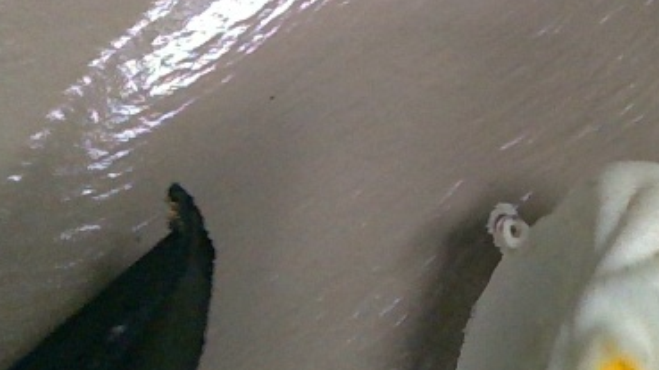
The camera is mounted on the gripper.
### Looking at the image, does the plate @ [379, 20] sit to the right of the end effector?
No

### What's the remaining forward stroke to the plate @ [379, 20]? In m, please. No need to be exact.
That'd be 0.08 m.

